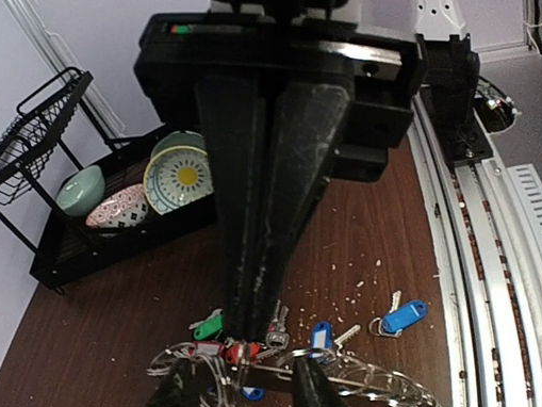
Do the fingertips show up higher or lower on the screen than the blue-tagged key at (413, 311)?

In the camera image, the fingertips appear lower than the blue-tagged key at (413, 311).

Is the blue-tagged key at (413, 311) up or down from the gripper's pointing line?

The gripper should go down.

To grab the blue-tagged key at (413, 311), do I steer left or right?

From what I can see, right.

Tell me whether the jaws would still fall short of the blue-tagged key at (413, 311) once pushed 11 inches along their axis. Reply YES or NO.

NO

